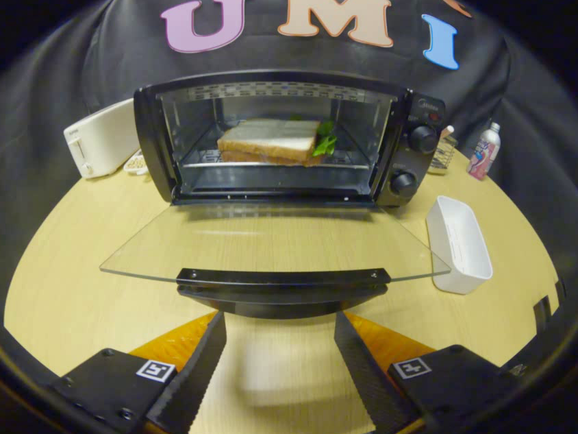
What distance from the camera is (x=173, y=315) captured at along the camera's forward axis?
18.3 centimetres

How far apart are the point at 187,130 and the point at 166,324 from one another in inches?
10.78

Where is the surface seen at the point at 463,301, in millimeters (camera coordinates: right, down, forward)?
(213, 113, 192)

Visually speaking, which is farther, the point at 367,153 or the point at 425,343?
the point at 367,153

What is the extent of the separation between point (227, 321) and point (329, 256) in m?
0.133

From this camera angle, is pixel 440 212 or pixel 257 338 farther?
pixel 440 212

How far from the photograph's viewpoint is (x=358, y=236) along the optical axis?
0.265m

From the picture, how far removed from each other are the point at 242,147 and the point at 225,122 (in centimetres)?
19.6

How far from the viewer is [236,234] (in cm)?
26.2

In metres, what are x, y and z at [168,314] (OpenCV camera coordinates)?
(-0.122, 0.111, 0.183)

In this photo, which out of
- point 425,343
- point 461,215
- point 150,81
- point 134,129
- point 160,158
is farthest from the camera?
point 150,81

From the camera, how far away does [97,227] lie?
26.4 cm

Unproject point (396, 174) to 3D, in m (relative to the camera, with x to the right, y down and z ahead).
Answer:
(0.134, -0.062, 0.253)

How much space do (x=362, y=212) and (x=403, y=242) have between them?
7.3cm

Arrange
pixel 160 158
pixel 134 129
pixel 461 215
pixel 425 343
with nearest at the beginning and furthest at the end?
1. pixel 425 343
2. pixel 160 158
3. pixel 461 215
4. pixel 134 129

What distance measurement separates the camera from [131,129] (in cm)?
40.6

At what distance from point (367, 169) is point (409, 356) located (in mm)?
255

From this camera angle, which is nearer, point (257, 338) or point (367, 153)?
point (257, 338)

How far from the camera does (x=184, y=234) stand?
26.0cm

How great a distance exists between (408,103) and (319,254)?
218mm

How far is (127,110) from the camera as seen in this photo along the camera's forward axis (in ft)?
1.207

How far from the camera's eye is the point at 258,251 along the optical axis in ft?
0.806

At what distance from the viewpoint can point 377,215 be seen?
0.968 feet
